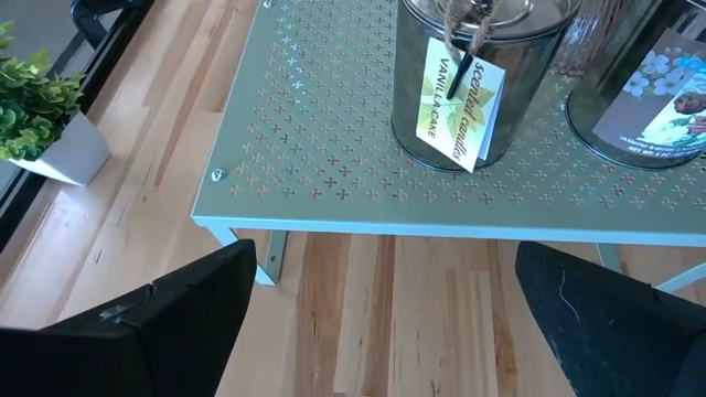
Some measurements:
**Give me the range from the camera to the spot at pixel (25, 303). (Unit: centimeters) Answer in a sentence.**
Relative to the camera, the spot at pixel (25, 303) sits at a depth of 34.0 cm.

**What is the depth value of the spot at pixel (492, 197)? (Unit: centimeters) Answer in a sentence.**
From where the picture was taken, the spot at pixel (492, 197) is about 20.0 cm away.

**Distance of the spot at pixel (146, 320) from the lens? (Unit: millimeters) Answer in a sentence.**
In camera coordinates, the spot at pixel (146, 320) has a depth of 61 mm.

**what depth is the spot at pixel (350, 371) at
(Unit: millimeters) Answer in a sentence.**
Measured from the camera, the spot at pixel (350, 371) is 299 mm away.

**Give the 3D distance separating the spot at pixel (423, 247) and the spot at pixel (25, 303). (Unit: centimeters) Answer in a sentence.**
Measured point to point, the spot at pixel (423, 247) and the spot at pixel (25, 303) are 38.7 cm apart.

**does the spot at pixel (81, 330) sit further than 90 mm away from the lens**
No.

